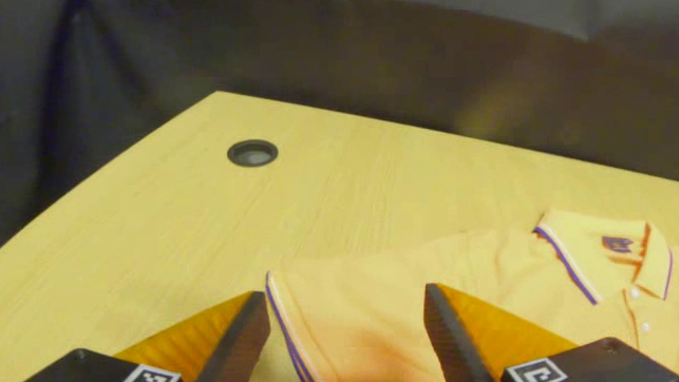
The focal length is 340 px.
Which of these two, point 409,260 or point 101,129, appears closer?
point 409,260

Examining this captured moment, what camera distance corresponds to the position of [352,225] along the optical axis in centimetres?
30.6

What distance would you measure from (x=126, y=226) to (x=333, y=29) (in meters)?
0.38

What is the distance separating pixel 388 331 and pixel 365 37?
39.6cm

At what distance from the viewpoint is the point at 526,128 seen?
42.4 centimetres

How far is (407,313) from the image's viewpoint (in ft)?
0.75

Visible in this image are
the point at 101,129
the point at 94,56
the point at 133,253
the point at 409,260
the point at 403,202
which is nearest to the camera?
the point at 133,253

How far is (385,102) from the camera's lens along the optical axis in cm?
46.3

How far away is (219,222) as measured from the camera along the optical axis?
0.29 metres

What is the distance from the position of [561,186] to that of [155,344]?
17.63 inches

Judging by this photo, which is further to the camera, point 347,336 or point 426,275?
point 426,275

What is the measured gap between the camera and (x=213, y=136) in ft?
1.32

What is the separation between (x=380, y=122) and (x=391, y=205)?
18.9 centimetres

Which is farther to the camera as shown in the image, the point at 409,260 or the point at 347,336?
the point at 409,260

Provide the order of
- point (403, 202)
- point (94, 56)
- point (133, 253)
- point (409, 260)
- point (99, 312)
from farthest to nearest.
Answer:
1. point (94, 56)
2. point (403, 202)
3. point (409, 260)
4. point (133, 253)
5. point (99, 312)

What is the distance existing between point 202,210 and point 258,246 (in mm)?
70

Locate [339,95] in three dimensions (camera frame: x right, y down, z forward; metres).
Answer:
(0.000, -0.158, 0.475)

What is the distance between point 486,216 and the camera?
32.4 centimetres

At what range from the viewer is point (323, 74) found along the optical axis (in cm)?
46.0

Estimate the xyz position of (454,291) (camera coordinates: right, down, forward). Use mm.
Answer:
(51, 53, 140)

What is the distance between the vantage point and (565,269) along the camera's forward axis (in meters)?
0.26

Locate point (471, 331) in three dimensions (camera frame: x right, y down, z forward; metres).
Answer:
(0.046, 0.059, 0.106)

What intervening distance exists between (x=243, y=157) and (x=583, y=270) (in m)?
0.38
